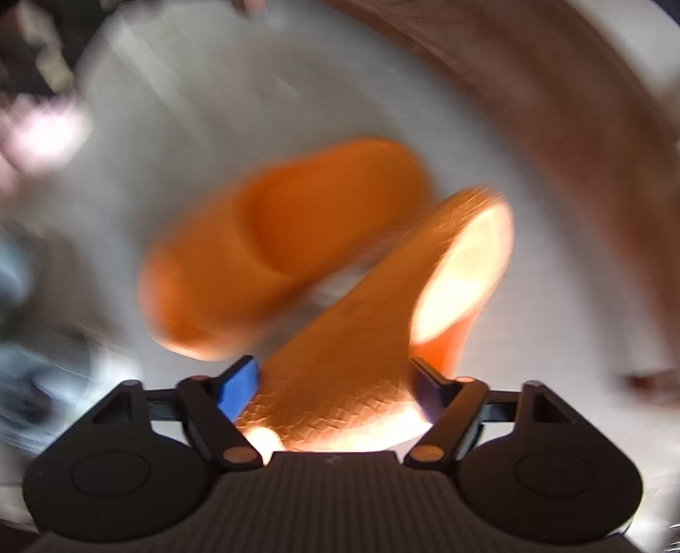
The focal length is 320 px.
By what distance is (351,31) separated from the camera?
0.785 feet

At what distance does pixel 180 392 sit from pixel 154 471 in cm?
3.4

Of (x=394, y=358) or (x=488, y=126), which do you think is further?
(x=488, y=126)

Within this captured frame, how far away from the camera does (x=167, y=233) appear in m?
0.21

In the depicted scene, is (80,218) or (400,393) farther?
(80,218)

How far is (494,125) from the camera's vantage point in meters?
0.23

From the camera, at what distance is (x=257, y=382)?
0.12 meters

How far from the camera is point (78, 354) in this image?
0.20m

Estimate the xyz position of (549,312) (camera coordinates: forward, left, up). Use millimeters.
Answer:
(221, -176, -21)

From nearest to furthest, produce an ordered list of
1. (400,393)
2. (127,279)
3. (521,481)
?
(521,481) < (400,393) < (127,279)

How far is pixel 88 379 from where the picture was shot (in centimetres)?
19.6

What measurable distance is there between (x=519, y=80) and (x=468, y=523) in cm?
37.1

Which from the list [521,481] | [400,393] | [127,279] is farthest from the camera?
[127,279]

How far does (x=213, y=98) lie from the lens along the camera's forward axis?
0.743 feet

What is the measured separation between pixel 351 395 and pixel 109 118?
330 mm

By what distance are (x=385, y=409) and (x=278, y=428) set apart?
4.1cm

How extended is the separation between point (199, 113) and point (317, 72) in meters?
0.11

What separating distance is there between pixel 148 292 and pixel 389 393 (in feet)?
0.62

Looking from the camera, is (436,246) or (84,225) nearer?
(436,246)

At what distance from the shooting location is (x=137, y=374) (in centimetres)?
20.3

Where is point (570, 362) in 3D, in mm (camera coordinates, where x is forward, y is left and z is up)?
(218, -205, -67)

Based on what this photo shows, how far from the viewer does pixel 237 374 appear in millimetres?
101

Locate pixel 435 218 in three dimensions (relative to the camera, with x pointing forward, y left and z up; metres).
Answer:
(0.133, -0.043, 0.030)
